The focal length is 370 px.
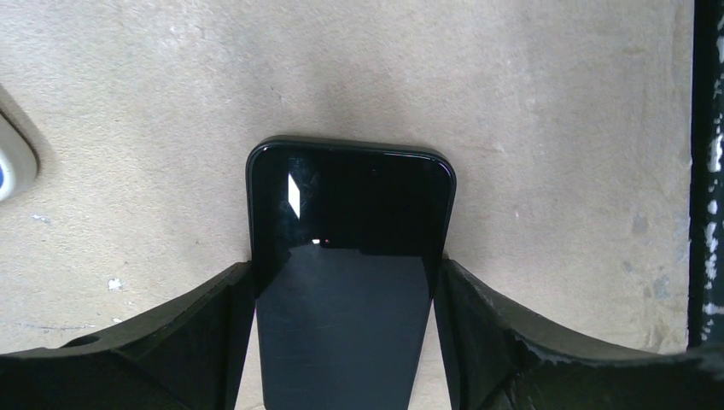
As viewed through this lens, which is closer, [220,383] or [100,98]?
[220,383]

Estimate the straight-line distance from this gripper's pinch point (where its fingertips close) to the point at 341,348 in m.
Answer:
0.040

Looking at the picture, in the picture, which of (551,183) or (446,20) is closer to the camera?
(446,20)

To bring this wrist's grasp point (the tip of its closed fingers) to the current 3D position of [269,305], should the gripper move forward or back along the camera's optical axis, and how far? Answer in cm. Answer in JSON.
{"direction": "back", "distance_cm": 2.1}

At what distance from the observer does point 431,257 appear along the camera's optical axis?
0.464 feet

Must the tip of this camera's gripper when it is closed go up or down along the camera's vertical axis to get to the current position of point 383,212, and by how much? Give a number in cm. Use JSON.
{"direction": "up", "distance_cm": 2.4}

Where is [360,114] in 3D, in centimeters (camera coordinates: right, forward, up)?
(-0.2, 12.3, 3.1)

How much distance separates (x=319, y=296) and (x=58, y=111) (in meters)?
0.113

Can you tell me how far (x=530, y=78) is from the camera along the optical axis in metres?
0.118

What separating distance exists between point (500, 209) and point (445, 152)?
3.2 cm

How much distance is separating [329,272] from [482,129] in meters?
0.077

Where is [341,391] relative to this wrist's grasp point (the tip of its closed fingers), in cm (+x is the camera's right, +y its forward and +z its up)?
(-0.5, 2.7, -6.3)

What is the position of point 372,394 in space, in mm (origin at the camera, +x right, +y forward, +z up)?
(2, 177, -90)

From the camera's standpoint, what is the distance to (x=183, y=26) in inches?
4.39

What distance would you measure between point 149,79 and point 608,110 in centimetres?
15.3

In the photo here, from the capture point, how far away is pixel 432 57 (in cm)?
11.5

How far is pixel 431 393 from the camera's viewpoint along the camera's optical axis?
0.608 ft

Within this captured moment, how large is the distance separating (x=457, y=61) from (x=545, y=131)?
39 mm

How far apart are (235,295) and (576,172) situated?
4.84 inches

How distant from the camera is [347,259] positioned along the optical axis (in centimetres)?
14.1

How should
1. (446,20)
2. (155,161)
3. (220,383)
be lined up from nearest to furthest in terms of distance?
(220,383) < (446,20) < (155,161)

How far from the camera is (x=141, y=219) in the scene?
0.463 feet

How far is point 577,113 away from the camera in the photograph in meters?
0.123

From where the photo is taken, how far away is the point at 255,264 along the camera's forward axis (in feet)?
0.466

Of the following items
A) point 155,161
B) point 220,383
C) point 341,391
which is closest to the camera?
point 220,383

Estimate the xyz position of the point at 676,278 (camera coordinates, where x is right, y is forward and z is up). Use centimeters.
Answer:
(13.0, 15.3, -2.9)

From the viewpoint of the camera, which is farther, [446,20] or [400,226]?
[400,226]
